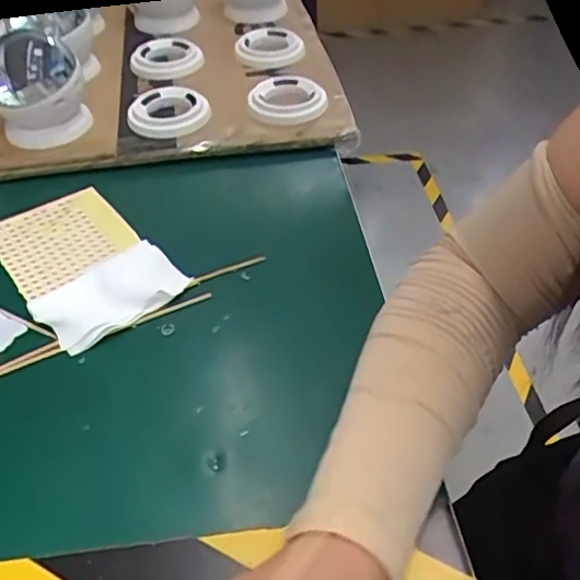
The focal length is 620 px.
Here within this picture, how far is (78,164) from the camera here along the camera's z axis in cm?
52.4

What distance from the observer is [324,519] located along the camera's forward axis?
21.8cm

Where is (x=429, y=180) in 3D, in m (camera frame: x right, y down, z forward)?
(0.431, -0.340, 1.905)

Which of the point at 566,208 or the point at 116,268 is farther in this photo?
the point at 116,268

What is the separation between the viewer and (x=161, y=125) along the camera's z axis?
1.776 ft

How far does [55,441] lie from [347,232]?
0.439 meters

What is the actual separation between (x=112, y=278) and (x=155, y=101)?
243mm

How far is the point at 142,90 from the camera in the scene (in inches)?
23.28

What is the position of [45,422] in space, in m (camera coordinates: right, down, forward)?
(-0.137, 0.074, 0.345)

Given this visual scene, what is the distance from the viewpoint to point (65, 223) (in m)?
0.470

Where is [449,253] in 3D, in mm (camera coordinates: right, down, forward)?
(88, -20, 341)

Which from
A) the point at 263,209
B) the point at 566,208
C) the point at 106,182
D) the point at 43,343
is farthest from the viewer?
the point at 263,209

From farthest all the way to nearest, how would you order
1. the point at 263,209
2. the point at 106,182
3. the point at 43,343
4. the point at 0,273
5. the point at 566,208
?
the point at 263,209 > the point at 106,182 > the point at 0,273 > the point at 43,343 > the point at 566,208

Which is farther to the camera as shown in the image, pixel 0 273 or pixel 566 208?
pixel 0 273

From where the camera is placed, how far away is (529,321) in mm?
348

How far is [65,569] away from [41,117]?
14.25 inches

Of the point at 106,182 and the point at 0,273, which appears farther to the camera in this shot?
the point at 106,182

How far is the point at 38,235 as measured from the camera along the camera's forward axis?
1.519 ft

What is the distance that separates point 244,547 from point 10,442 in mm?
145

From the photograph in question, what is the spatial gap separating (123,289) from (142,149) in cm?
18.1

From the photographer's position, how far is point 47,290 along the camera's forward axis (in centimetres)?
42.3

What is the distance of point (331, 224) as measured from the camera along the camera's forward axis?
0.680m

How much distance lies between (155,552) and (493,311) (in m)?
0.206
